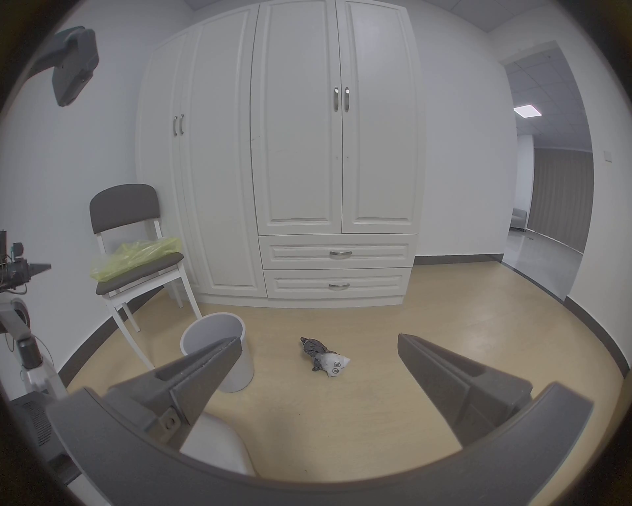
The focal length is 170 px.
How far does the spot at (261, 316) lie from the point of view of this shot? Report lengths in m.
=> About 0.899 m.
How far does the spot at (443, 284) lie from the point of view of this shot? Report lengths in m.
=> About 1.116 m.
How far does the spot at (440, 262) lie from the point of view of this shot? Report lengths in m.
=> About 1.429 m.
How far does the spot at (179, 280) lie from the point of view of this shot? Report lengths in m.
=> About 0.915 m.
